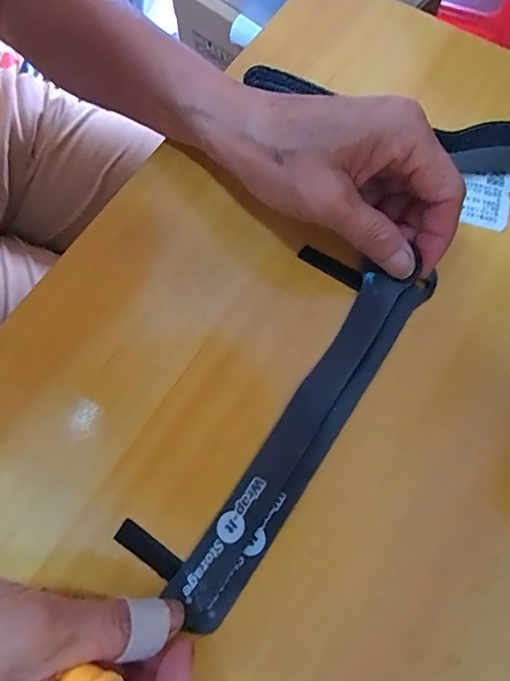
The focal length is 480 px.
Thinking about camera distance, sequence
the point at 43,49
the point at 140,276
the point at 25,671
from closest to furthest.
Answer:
the point at 25,671, the point at 140,276, the point at 43,49

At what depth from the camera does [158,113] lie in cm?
25.8

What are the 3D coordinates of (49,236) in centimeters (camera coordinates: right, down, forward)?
(-19.2, -9.7, 44.9)

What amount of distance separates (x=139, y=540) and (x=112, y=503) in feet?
0.067

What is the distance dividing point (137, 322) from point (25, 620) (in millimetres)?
139

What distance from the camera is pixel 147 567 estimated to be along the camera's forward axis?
0.691 ft

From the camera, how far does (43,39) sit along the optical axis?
28.4 cm

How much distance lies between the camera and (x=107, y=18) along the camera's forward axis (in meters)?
0.249

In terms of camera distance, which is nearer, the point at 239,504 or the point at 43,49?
the point at 239,504

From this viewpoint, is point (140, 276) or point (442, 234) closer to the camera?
point (442, 234)

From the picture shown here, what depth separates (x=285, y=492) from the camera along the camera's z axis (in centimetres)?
21.4

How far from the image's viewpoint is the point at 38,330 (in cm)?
24.8

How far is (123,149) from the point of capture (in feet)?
1.410

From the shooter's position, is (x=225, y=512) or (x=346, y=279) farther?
(x=346, y=279)

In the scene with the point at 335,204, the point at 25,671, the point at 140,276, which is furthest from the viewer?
the point at 140,276

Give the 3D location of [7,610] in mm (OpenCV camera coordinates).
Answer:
(-83, 90, 160)

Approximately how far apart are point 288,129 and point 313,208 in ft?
0.113

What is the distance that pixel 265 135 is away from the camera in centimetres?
20.4

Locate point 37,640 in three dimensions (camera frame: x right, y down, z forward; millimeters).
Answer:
(-71, 98, 157)

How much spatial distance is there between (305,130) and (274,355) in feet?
0.347

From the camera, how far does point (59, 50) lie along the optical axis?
0.282 m

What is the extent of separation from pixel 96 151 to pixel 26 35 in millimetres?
138

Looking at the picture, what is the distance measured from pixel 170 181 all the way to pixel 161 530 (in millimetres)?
182
